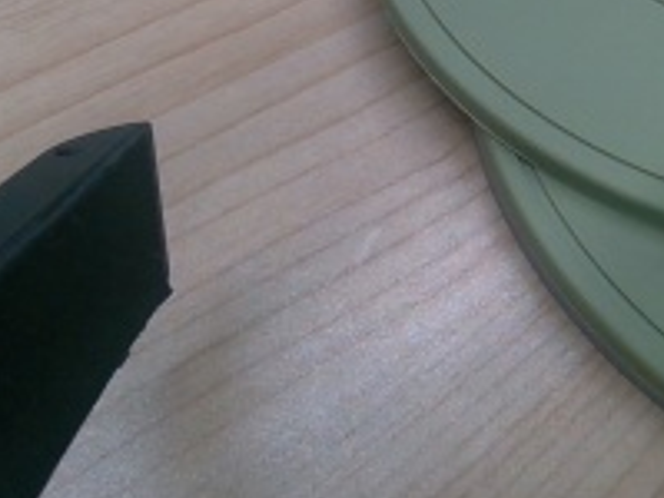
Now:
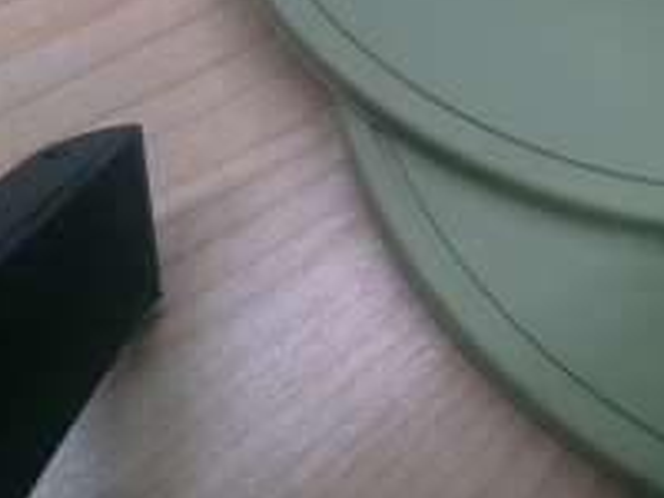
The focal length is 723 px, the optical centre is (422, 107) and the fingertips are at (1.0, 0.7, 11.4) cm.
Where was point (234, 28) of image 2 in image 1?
[385, 72]
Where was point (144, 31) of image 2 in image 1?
[305, 76]
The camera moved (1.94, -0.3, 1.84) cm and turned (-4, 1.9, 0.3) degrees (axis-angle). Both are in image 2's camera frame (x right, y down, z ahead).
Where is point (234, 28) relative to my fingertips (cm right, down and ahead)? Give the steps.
In image 1: (385, 72)
Lens distortion: small
Corrected for the turn = (385, 72) rotated by (4, -1.9, -0.3) degrees = (360, 21)
Shift in x = 360 - 234 = 126 px
Pixels from centre = 360 - 422 = -62 px
Depth = (focal length × move right - pixels from centre × move ahead) / shift = (723 × 1.94 - (-62) × 1.84) / 126 = (1402.62 - (-114.08)) / 126 = 1516.7 / 126 = 12.0 cm
Right of the camera = (x - centre x) × depth / focal length = (234 - 422) × 12.0 / 723 = -3.1 cm
Down from the camera = (y - centre y) × depth / focal length = (28 - 107) × 12.0 / 723 = -1.3 cm
From the fingertips = (right, down, depth) - fingertips = (-3.1, -1.3, 12.0) - (1.0, 0.7, 11.4) = (-4.1, -2.0, 0.6) cm
Would closing now pinch that exact spot? maybe
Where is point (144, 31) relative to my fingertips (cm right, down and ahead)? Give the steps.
In image 1: (305, 76)
Lens distortion: small
Corrected for the turn = (305, 76) rotated by (4, -1.9, -0.3) degrees = (279, 26)
Shift in x = 279 - 144 = 135 px
Pixels from centre = 279 - 422 = -143 px
Depth = (focal length × move right - pixels from centre × move ahead) / shift = (723 × 1.94 - (-143) × 1.84) / 135 = (1402.62 - (-263.12)) / 135 = 1665.74 / 135 = 12.3 cm
Right of the camera = (x - centre x) × depth / focal length = (144 - 422) × 12.3 / 723 = -4.7 cm
Down from the camera = (y - centre y) × depth / focal length = (31 - 107) × 12.3 / 723 = -1.3 cm
From the fingertips = (right, down, depth) - fingertips = (-4.7, -1.3, 12.3) - (1.0, 0.7, 11.4) = (-5.7, -2.0, 0.9) cm
Would closing now pinch that exact spot? no
